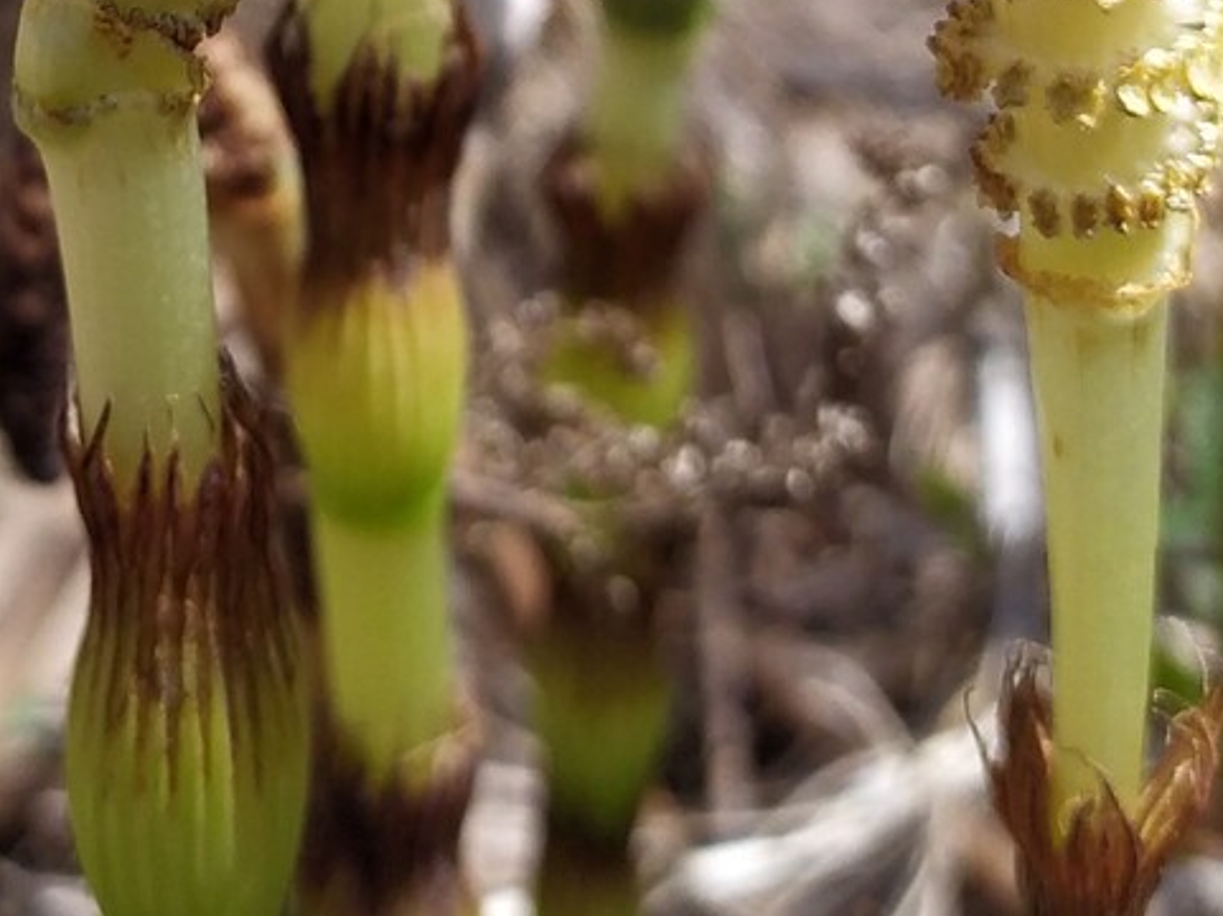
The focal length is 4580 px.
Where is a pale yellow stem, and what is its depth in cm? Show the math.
Pixel: (1102, 525)
Endpoints: (1094, 309), (1130, 802)
Size in pixels = sqrt((1130 - 1094)^2 + (802 - 309)^2) = 494 px
True size: about 2.2 cm
Depth = focal length * true size / size in pixels = 4580 * 2.2 / 494 = 20.4 cm
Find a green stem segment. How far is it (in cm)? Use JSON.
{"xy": [403, 660], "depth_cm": 23.6}
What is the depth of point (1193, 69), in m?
0.198
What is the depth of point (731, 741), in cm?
32.9
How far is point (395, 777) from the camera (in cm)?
23.7
